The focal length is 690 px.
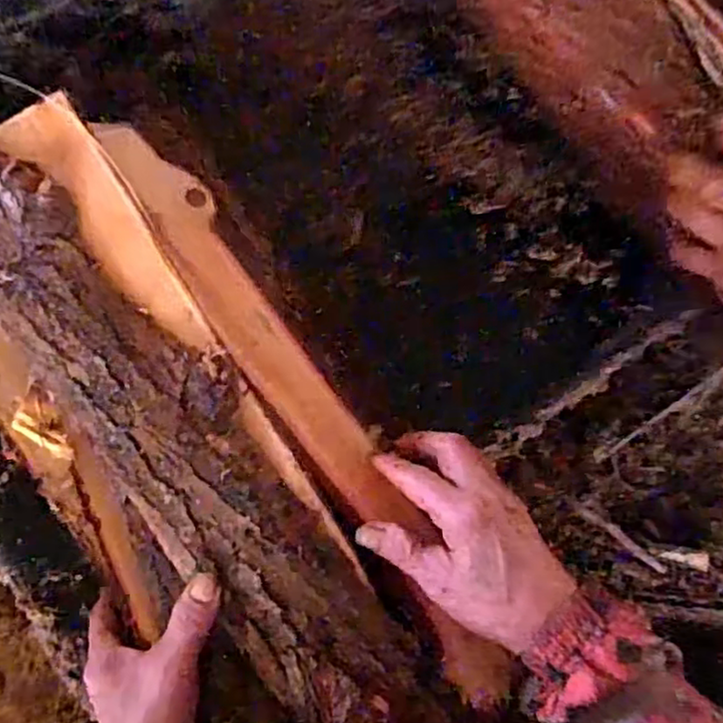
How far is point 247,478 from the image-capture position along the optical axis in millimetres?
410

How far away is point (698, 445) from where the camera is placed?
153.9cm

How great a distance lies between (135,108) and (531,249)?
374 millimetres

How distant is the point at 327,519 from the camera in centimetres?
41.4

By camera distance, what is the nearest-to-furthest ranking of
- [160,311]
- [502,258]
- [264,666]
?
[264,666] < [160,311] < [502,258]

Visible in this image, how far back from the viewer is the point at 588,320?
603 mm

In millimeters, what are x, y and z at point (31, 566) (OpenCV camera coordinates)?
(-240, 149, 476)

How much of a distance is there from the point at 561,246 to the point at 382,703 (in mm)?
403

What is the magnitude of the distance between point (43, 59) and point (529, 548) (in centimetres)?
56.2

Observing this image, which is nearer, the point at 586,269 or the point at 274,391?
the point at 274,391

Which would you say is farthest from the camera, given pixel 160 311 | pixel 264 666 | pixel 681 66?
pixel 681 66

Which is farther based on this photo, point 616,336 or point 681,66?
point 616,336

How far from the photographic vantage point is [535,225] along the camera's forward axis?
616mm

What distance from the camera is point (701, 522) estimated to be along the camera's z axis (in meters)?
1.531

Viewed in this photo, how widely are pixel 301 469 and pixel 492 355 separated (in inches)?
8.77

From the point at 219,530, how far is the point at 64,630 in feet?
0.537

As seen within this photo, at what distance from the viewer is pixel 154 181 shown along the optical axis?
1.620 ft

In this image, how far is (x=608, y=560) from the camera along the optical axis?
4.574 feet

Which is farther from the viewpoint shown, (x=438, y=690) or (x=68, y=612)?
(x=68, y=612)

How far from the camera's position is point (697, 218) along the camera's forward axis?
491mm

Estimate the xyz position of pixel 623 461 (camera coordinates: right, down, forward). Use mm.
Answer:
(544, 214, 1459)

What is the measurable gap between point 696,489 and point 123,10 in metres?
1.440

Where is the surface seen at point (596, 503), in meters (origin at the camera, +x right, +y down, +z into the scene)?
(0.471, 0.290, 1.393)
